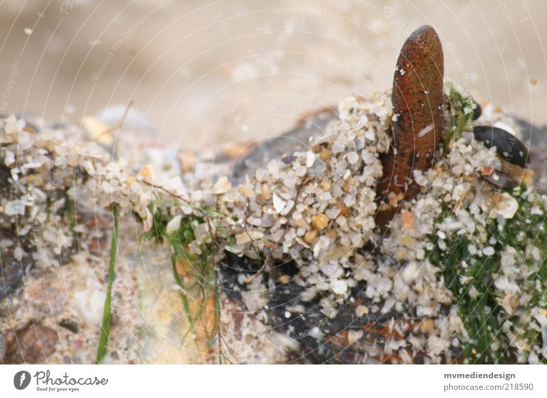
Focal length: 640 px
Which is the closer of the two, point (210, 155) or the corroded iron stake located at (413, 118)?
the corroded iron stake located at (413, 118)

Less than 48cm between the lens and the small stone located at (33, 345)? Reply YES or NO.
YES

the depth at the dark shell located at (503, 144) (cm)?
26.9cm

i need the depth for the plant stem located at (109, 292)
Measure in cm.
28.3cm

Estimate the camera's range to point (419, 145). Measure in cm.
26.6cm

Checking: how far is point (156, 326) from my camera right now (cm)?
28.3cm

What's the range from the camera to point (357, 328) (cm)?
27.4cm

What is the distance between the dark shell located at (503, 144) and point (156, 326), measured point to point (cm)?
16.8cm

